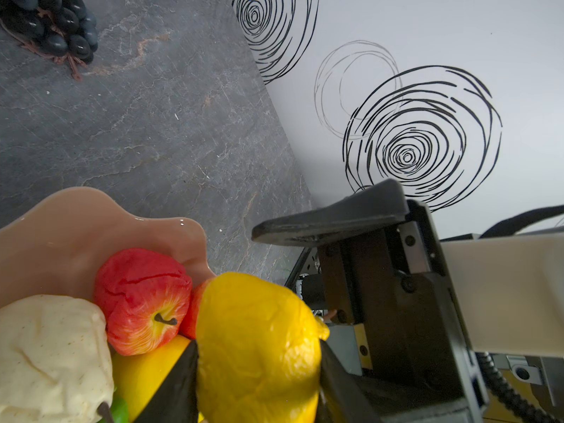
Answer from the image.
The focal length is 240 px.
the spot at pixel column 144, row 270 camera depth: 16.3 centimeters.
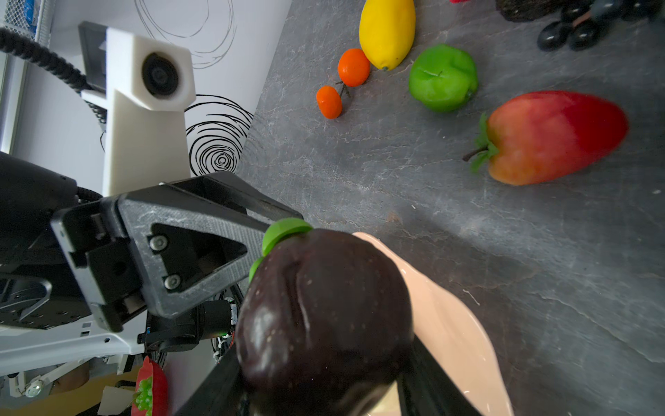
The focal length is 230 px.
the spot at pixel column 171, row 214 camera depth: 10.9 centimeters.
